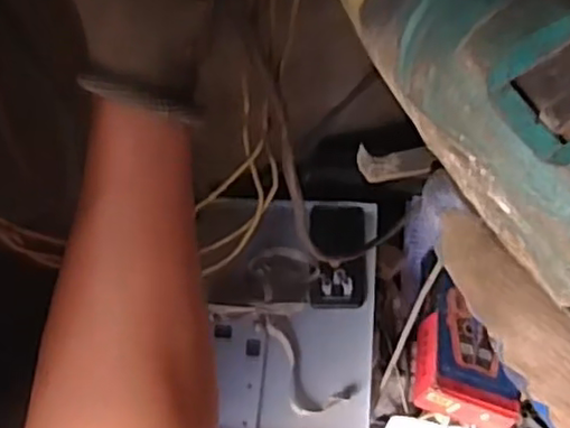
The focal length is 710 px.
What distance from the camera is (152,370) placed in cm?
31.6

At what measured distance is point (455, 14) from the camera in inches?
6.90

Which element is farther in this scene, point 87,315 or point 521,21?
point 87,315

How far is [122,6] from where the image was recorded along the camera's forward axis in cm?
28.1

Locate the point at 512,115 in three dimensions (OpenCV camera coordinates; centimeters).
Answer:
(5.1, -2.2, 16.5)

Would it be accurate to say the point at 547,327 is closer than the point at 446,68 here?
No

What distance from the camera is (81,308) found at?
0.316m

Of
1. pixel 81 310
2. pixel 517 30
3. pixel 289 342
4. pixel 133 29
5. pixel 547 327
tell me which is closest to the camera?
pixel 517 30

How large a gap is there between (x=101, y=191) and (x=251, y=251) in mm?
695

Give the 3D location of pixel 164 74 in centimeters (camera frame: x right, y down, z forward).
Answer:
(-5.1, -5.8, 29.7)

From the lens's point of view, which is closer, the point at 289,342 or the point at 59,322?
the point at 59,322

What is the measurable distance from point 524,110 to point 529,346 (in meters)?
0.074

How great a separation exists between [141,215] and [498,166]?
0.604 ft

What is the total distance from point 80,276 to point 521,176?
213 mm

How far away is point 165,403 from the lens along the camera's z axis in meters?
0.316

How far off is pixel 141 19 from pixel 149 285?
0.374ft

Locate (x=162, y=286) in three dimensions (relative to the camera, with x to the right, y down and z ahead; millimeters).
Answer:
(-55, 32, 318)

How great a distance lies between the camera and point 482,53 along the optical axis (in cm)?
16.8

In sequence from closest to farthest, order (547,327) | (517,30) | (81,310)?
(517,30) → (547,327) → (81,310)

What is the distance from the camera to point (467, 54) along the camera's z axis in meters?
0.170

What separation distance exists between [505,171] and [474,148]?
1.0cm

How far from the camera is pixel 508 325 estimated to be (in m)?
0.206

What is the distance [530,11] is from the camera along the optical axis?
0.546 ft
